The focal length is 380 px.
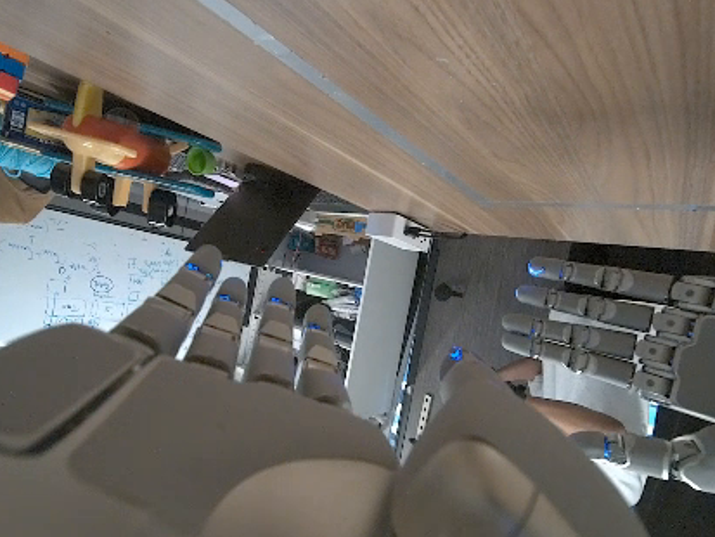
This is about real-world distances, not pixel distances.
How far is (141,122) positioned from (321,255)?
6.006ft

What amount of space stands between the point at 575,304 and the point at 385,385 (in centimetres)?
177.2

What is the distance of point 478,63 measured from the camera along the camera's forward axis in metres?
0.253

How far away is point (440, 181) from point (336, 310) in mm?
1563

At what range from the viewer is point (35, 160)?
72.8 cm

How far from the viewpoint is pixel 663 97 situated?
252mm

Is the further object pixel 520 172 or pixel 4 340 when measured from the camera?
pixel 4 340

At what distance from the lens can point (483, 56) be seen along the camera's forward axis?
0.805ft

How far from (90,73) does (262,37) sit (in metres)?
0.237

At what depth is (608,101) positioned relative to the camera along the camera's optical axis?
0.876 ft

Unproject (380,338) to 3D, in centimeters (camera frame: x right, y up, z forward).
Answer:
(10.8, -32.8, 189.6)

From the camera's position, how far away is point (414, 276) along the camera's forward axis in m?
2.025

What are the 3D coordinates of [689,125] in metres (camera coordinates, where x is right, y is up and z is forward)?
(0.227, 0.089, 0.275)

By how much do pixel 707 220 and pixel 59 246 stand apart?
1979mm

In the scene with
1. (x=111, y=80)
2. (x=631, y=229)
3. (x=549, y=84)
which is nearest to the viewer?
(x=549, y=84)

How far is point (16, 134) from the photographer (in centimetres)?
59.7

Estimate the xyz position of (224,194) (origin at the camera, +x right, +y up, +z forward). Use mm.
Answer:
(-385, 192, 1101)

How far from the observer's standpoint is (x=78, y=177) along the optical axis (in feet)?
1.545

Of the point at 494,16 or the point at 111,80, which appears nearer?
the point at 494,16

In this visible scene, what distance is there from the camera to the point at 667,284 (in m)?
0.271

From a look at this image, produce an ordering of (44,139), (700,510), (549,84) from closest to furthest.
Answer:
(549,84) → (44,139) → (700,510)

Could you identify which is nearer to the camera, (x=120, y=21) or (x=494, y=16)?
(x=494, y=16)

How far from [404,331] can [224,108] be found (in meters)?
1.723
